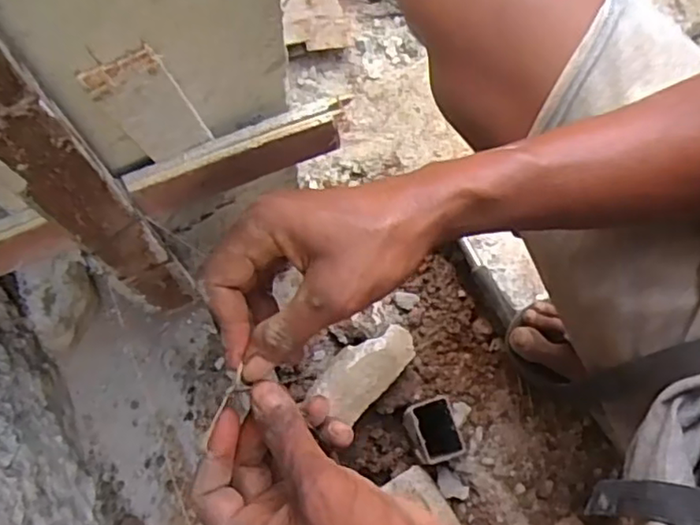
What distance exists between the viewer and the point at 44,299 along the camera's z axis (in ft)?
1.869

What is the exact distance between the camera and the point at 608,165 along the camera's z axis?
0.338 metres

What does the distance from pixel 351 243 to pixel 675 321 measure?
238 mm

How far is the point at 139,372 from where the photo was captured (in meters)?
0.649

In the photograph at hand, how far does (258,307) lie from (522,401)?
41.8 cm

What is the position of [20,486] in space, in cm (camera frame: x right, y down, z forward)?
(-24.1, 16.4, 46.2)

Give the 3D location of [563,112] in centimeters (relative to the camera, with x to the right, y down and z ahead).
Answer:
(13.8, -9.7, 40.7)

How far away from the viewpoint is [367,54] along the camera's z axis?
78.8 cm

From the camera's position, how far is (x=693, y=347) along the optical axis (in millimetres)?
402

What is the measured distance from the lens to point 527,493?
66.6cm

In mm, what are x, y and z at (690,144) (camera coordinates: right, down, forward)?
(180, -62, 333)

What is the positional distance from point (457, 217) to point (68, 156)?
19.2 centimetres

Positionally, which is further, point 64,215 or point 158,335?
point 158,335

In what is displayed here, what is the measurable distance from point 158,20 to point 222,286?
13.1cm

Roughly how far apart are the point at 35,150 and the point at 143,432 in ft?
1.447

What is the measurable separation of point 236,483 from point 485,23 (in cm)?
32.9

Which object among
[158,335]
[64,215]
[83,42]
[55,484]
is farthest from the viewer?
[158,335]

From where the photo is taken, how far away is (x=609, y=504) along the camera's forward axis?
432 mm

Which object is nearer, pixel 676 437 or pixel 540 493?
pixel 676 437

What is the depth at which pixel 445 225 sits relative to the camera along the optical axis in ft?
1.099

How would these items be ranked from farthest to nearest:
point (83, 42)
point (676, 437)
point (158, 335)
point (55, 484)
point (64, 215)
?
point (158, 335), point (55, 484), point (676, 437), point (64, 215), point (83, 42)

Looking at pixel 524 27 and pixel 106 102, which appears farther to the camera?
pixel 524 27

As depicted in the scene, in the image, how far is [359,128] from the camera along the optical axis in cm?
74.8
